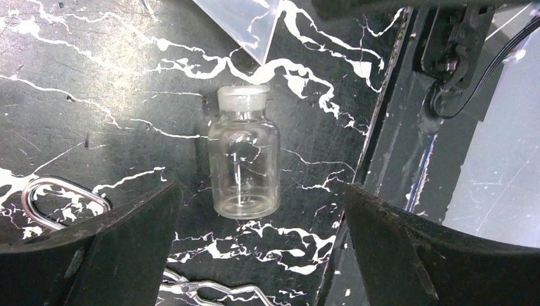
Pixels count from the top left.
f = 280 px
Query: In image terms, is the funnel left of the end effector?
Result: yes
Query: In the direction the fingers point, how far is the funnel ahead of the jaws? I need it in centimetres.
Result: approx. 10.9 centimetres
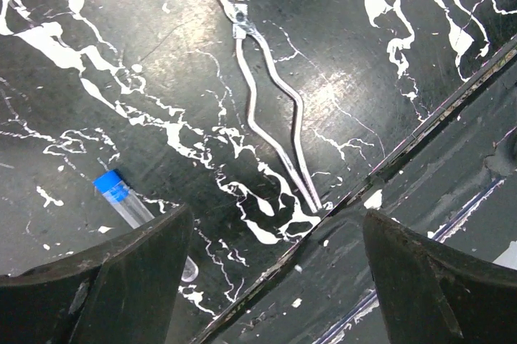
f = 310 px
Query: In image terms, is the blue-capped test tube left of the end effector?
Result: yes
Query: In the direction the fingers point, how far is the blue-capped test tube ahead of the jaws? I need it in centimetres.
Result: approx. 2.5 centimetres
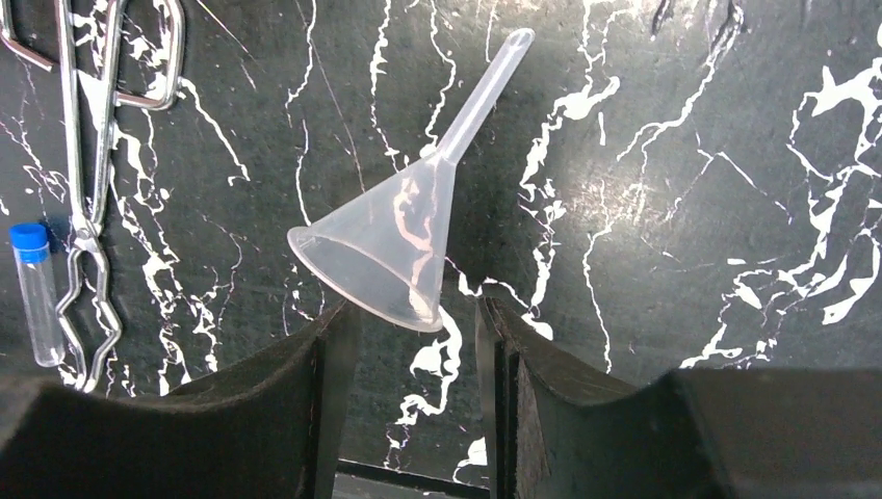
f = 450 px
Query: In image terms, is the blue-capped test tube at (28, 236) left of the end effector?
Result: yes
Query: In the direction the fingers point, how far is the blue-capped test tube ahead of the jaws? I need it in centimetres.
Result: approx. 6.1 centimetres
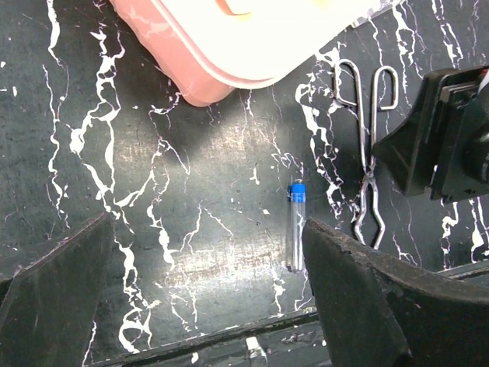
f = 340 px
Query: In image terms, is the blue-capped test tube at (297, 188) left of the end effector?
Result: no
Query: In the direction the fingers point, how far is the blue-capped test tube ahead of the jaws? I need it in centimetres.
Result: approx. 11.9 centimetres
